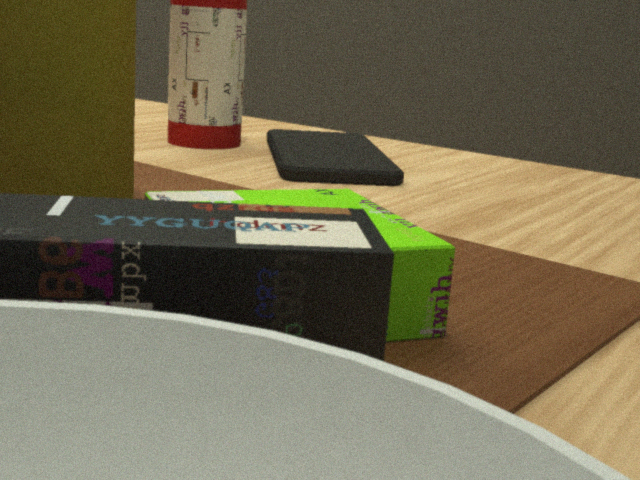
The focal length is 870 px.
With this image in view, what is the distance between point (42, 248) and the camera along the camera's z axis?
0.171 meters

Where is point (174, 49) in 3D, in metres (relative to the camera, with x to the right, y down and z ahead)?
(-0.090, -0.118, 0.536)

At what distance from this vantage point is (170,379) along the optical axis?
5.61 inches

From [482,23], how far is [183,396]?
3.413 meters

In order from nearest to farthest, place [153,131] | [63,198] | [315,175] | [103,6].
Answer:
[63,198] < [103,6] < [315,175] < [153,131]

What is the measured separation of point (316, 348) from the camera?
0.138 metres

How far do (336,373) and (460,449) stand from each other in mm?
24

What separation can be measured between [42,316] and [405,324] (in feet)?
0.400

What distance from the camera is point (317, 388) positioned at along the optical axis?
135mm

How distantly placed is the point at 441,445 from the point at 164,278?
7.6cm

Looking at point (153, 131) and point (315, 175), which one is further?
point (153, 131)

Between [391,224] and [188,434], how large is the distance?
136mm

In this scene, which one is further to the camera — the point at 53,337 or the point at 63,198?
the point at 63,198

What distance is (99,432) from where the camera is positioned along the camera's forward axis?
13.9 centimetres

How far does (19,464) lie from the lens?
136 mm

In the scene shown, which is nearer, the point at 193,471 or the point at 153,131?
the point at 193,471

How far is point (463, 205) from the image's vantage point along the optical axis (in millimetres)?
437

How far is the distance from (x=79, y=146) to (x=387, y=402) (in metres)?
0.231

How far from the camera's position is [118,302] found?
17.6 centimetres

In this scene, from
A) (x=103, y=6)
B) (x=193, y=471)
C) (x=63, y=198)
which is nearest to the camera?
(x=193, y=471)

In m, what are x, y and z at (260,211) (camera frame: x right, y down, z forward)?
(-0.014, -0.007, 0.204)

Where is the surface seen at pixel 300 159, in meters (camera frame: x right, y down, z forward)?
(-0.011, -0.045, 0.485)

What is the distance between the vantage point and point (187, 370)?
14.2 cm
